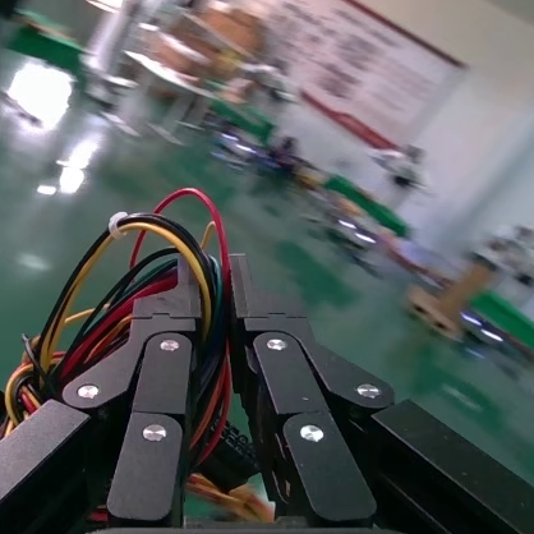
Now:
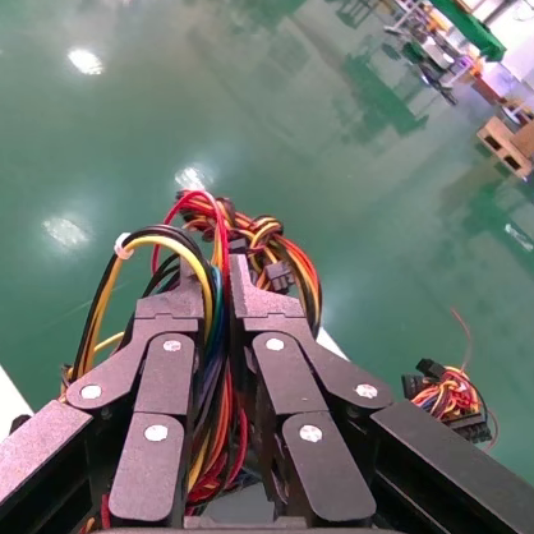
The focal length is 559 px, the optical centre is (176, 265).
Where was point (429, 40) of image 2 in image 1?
[347, 224]
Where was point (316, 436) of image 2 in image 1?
on the gripper
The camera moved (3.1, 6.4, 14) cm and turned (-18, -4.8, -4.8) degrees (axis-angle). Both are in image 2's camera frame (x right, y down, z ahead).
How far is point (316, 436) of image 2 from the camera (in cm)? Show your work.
In image 1: it moves with the camera, so can't triangulate
Depth ≈ 8.8 cm
